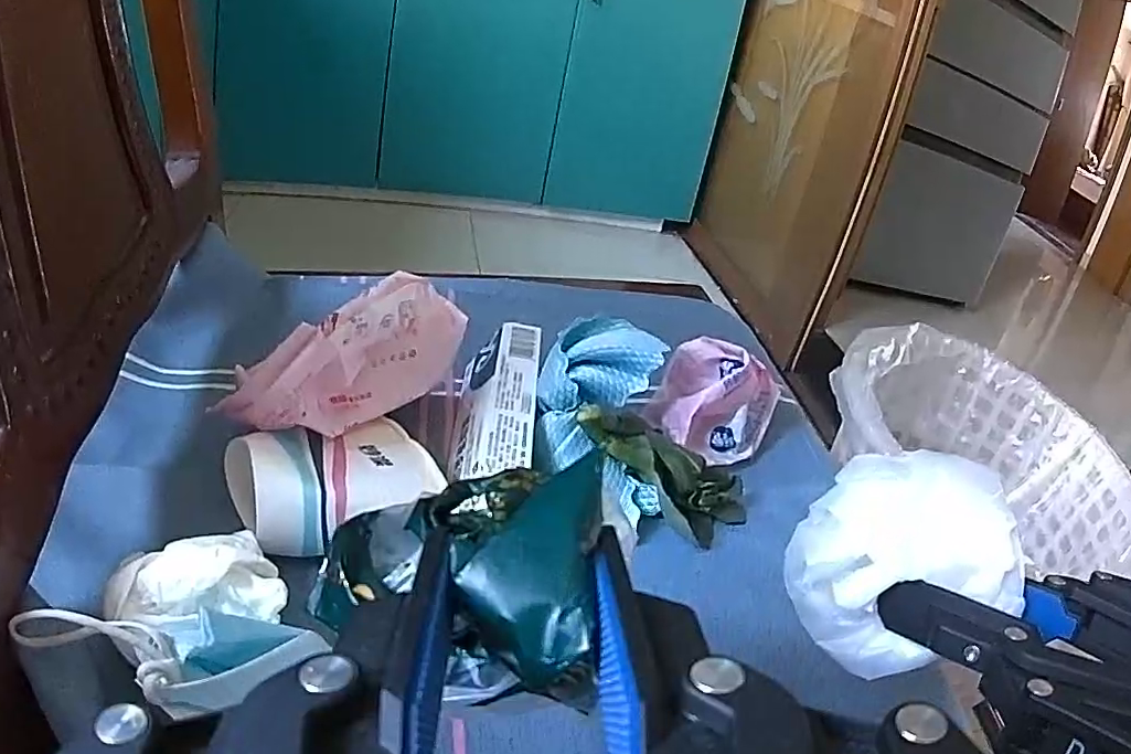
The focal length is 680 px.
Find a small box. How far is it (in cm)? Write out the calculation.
Location: (501, 399)
Opposite edges: (467, 399), (535, 405)
Apparent size = sqrt((535 - 467)^2 + (405 - 399)^2) = 68 px
True size ≈ 3.4 cm
Depth = focal length * true size / apparent size = 680 * 3.4 / 68 = 34.0 cm
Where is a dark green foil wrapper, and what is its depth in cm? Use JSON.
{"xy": [534, 575], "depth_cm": 10.6}
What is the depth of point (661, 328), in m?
0.475
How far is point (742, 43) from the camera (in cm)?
151.8
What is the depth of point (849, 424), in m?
0.365
